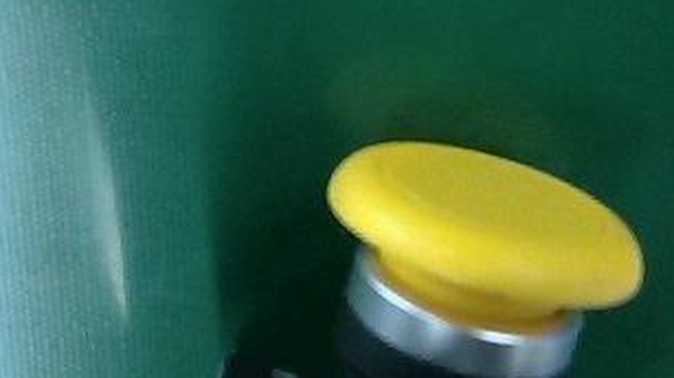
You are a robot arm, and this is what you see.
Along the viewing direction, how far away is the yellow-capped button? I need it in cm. About 13.1 cm.
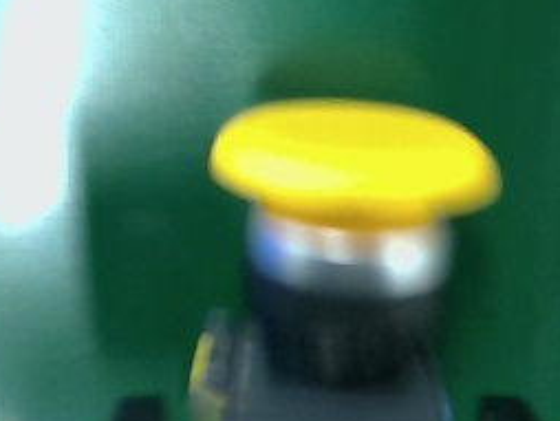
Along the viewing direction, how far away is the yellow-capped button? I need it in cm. About 15.6 cm.
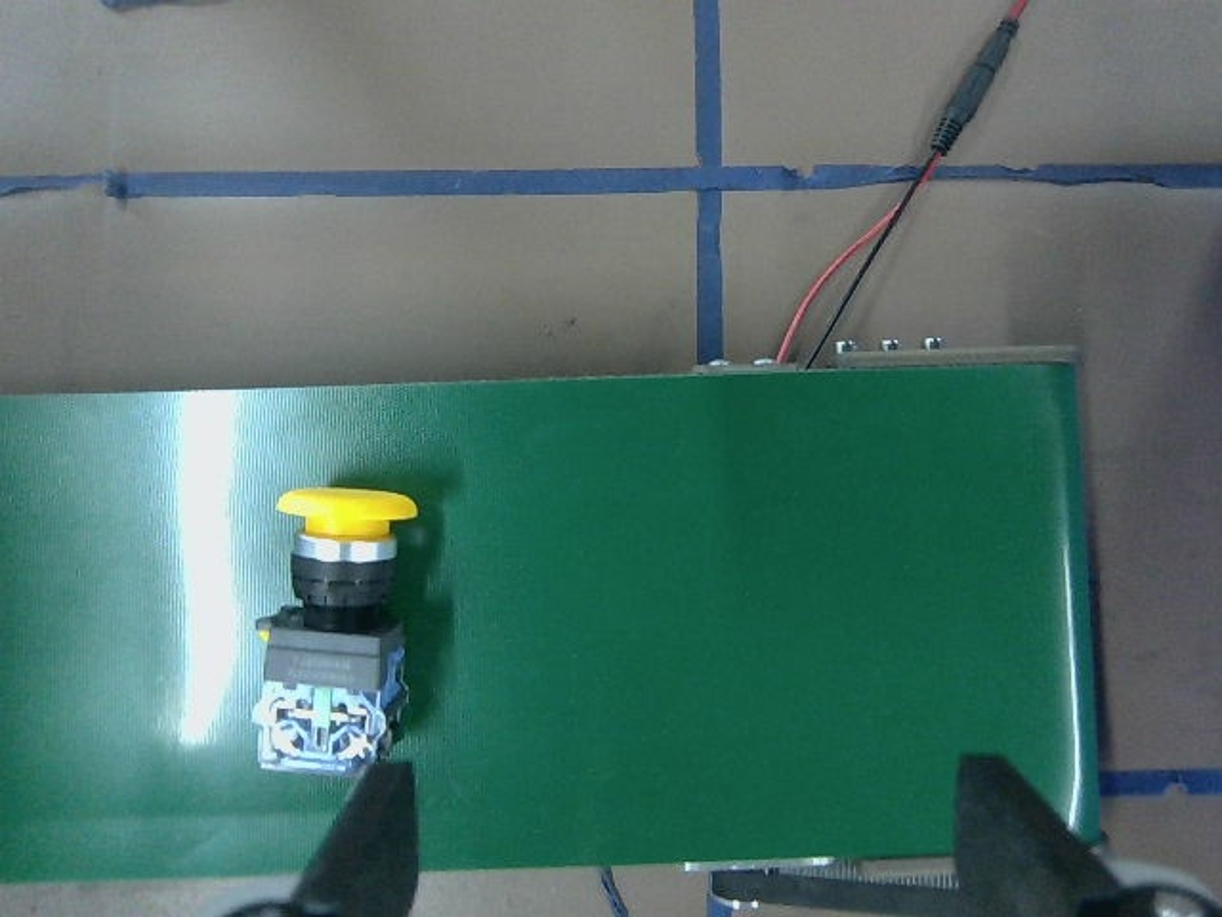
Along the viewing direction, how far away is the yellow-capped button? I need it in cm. About 26.6 cm.
